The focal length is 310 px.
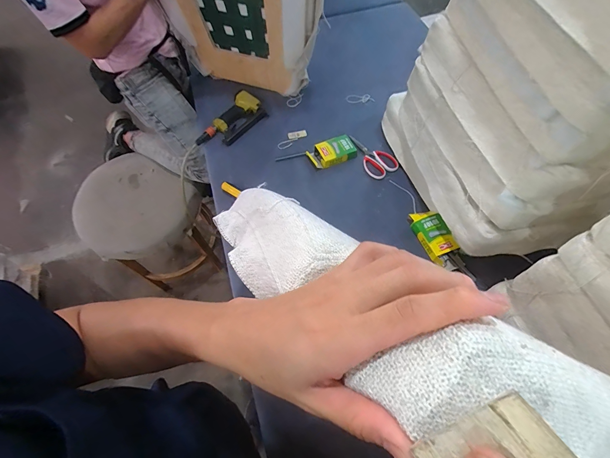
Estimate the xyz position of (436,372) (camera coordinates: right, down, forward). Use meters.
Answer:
(0.065, 0.071, 0.155)

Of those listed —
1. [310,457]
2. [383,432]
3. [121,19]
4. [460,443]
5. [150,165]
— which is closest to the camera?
[460,443]

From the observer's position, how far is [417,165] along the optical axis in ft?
2.904

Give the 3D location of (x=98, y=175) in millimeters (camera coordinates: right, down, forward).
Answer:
(-842, -219, 1261)

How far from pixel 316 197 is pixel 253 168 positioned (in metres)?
0.231

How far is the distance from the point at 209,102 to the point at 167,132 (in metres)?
0.190

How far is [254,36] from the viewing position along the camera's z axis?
0.975 metres

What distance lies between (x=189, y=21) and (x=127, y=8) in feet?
0.675

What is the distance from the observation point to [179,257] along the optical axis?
180.5 centimetres

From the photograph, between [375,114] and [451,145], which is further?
[375,114]

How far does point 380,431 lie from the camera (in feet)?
0.527

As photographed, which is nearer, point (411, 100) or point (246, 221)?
point (246, 221)

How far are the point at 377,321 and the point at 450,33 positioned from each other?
31.78 inches

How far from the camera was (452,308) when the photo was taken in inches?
6.16

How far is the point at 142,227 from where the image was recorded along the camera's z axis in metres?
1.143

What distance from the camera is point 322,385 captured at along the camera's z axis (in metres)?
0.188

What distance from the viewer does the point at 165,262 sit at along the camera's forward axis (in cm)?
157.3

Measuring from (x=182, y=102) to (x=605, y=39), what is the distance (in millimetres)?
1083

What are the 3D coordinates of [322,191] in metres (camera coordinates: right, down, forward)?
(0.056, -0.120, 0.991)

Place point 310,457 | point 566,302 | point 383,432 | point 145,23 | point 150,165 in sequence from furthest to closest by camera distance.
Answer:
point 150,165 → point 145,23 → point 310,457 → point 566,302 → point 383,432

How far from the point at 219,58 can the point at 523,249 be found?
1112 mm

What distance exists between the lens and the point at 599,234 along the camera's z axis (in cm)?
47.7

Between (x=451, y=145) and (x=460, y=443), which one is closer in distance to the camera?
(x=460, y=443)
